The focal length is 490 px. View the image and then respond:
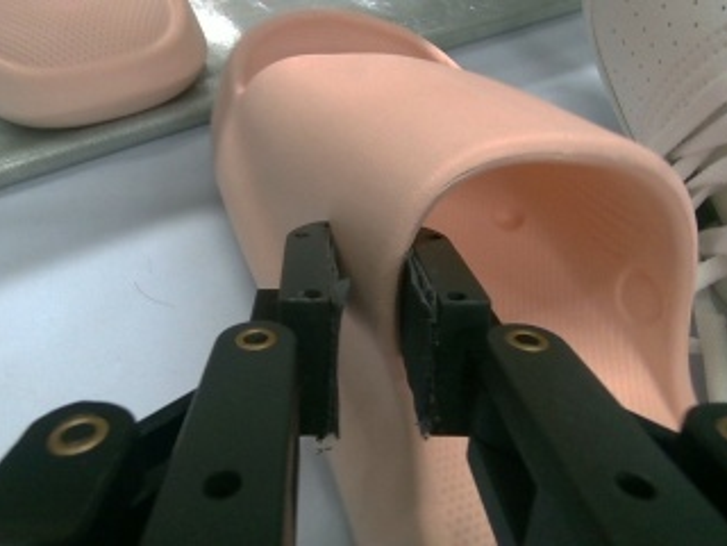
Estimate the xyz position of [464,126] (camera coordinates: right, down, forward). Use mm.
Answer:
(18, -27, 92)

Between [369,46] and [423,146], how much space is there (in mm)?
106

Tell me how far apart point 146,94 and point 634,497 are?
17.9 cm

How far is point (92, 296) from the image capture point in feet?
0.494

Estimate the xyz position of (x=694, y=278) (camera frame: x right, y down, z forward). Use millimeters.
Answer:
(71, 1, 110)

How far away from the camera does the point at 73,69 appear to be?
155mm

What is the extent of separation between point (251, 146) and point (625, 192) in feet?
0.325

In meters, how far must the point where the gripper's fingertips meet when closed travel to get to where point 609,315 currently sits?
0.062

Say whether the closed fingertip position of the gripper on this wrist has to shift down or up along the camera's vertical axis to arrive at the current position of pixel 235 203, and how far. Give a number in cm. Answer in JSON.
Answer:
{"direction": "up", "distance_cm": 2.5}

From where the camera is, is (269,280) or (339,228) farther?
(269,280)

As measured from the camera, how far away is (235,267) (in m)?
0.165

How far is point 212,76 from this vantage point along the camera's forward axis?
20.3 centimetres

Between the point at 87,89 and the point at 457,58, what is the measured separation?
0.546 ft

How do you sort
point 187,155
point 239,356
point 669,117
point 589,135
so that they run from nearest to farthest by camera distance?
point 239,356, point 589,135, point 669,117, point 187,155

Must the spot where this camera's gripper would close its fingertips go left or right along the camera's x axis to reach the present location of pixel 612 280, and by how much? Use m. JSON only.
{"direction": "right", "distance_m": 0.059}

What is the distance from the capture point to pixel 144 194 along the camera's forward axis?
173 mm

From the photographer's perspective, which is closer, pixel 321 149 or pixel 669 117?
pixel 321 149

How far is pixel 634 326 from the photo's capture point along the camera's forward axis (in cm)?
12.3

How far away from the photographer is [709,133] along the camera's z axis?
0.481 ft

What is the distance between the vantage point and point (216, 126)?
16.8 centimetres

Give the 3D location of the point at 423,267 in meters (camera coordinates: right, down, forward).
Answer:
(0.011, -0.001, 0.089)

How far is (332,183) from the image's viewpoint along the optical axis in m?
0.104

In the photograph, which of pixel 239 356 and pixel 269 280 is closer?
pixel 239 356

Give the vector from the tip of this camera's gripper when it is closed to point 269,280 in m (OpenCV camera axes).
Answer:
(-0.030, 0.000, 0.029)

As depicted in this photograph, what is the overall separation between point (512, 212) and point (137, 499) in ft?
0.406

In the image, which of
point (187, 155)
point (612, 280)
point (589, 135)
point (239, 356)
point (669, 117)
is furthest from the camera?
point (187, 155)

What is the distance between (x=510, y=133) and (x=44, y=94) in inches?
5.89
